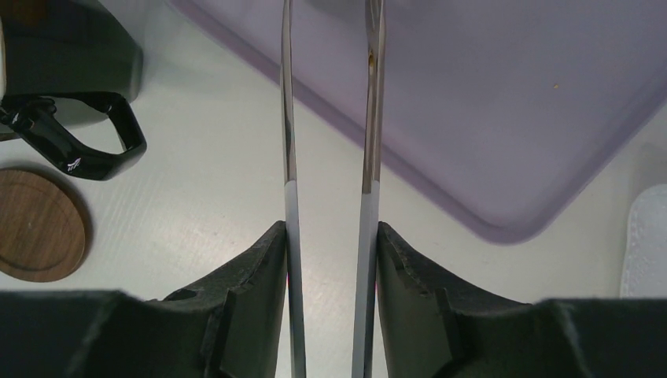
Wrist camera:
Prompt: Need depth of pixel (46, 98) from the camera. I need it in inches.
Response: around 5.6 inches

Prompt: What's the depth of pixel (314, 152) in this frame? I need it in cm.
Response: around 23.4 centimetres

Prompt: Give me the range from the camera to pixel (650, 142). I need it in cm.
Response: around 22.6 centimetres

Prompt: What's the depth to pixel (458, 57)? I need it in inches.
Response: around 8.5 inches

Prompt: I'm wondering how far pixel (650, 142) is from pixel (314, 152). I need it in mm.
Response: around 227 millimetres

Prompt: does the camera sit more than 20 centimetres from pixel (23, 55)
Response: no

